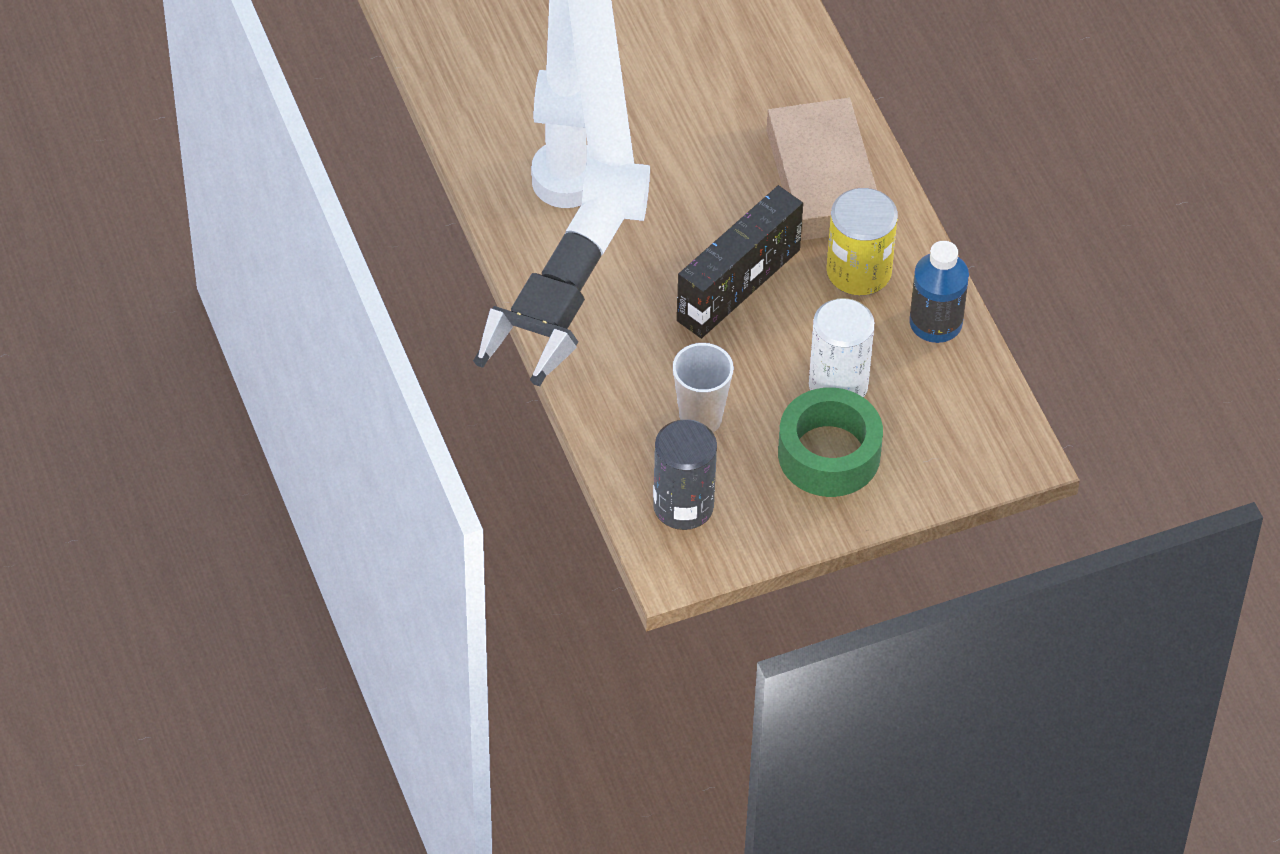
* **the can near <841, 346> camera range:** 15.1 ft
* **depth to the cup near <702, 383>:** 15.4 ft
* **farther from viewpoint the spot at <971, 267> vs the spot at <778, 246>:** The spot at <971, 267>
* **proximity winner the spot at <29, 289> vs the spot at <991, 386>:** The spot at <991, 386>
